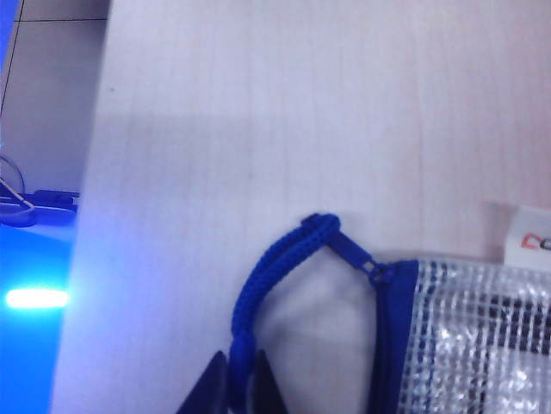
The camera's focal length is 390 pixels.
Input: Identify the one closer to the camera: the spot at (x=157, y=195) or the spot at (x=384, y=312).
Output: The spot at (x=384, y=312).
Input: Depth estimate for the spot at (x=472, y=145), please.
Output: 0.116 m.
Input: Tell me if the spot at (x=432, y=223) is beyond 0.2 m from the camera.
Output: Nope.
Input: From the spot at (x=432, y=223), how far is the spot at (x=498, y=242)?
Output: 0.018 m.
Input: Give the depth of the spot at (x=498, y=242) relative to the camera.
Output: 0.110 m.
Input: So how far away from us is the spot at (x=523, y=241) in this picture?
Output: 0.104 m.
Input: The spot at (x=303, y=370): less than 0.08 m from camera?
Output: Nope.
